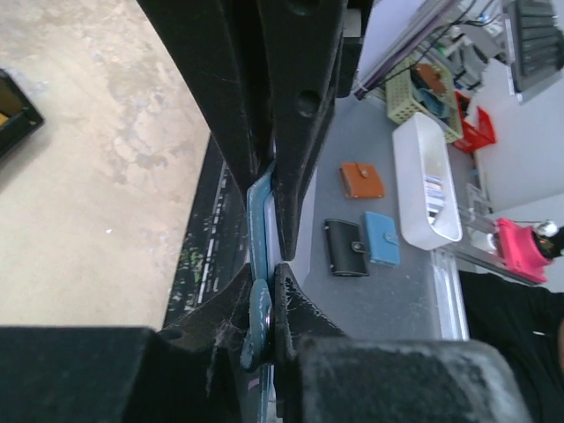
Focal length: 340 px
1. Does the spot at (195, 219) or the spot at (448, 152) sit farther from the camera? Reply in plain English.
The spot at (448, 152) is farther.
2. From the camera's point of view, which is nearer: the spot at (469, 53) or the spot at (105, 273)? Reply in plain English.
The spot at (105, 273), it seems.
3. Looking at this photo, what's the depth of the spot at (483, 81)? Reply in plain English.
The camera is 131.4cm from the spot at (483, 81).
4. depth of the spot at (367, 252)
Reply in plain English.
Roughly 65.8cm.
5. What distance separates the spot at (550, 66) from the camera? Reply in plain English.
Estimated at 72.9cm.
